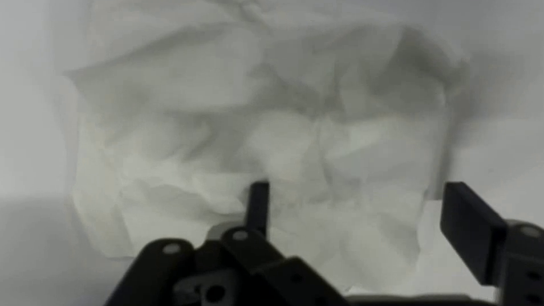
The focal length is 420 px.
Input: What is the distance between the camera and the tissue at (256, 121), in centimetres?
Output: The camera is 15.3cm from the tissue at (256, 121).
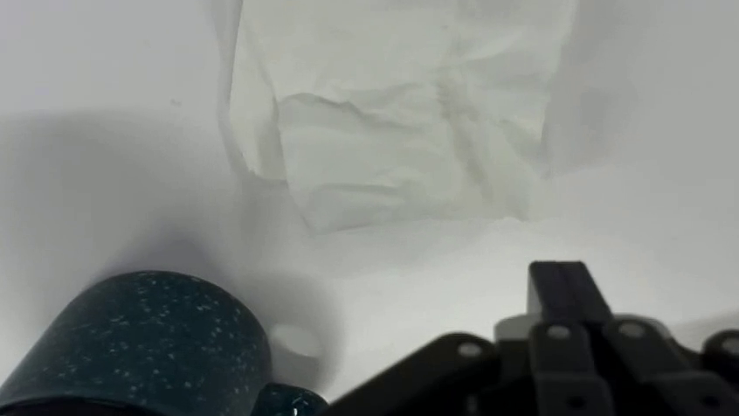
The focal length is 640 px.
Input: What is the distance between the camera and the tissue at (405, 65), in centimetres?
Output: The camera is 24.8cm from the tissue at (405, 65).
